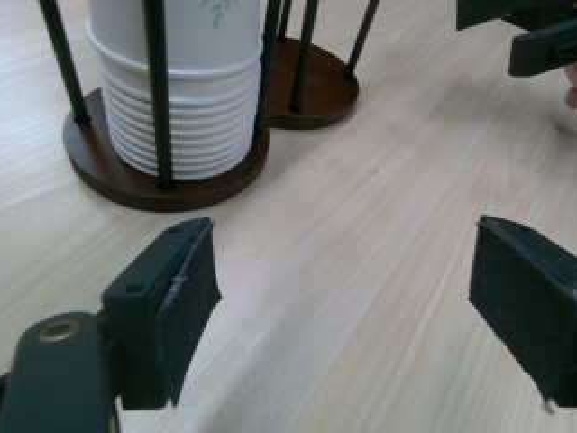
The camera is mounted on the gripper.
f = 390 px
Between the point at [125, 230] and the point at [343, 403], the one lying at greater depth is the point at [125, 230].
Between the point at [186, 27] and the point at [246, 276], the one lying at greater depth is the point at [246, 276].
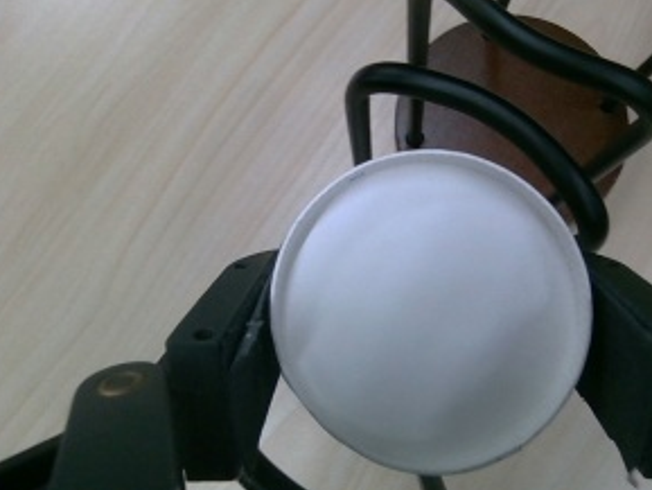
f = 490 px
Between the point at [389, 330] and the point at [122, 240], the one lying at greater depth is the point at [122, 240].
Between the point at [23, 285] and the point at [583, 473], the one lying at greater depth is the point at [23, 285].
